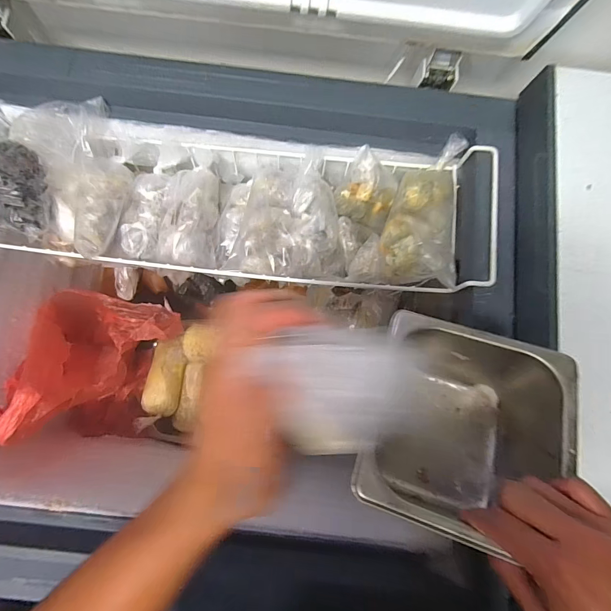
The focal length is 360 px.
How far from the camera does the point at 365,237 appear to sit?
575mm

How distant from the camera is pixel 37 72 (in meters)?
0.487

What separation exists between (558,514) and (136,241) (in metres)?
0.564

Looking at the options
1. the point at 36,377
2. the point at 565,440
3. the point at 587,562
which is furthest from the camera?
the point at 36,377

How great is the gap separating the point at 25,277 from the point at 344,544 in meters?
0.668

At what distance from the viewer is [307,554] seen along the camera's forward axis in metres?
0.457

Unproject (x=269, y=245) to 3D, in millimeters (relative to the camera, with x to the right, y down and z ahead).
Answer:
(-57, -91, 530)

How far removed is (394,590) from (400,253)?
1.369 ft

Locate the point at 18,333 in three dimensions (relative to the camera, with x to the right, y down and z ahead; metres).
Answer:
(-0.518, 0.049, 0.605)

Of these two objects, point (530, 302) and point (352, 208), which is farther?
point (352, 208)

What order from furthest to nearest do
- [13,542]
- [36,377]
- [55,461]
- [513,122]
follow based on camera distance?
[55,461] > [513,122] > [36,377] > [13,542]

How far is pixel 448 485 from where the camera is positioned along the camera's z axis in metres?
0.382

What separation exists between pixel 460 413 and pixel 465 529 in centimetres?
15.6

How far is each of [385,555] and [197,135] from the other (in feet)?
2.039

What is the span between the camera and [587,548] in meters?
0.236

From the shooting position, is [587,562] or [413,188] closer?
[587,562]

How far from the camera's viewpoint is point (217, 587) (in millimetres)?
411

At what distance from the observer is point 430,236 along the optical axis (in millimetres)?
499

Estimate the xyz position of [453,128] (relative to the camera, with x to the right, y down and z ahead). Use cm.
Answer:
(20.4, -24.9, 51.3)

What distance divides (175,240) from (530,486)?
48.7cm

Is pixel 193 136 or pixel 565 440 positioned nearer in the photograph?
pixel 565 440

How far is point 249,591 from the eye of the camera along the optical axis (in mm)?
427

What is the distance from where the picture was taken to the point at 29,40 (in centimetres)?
46.8
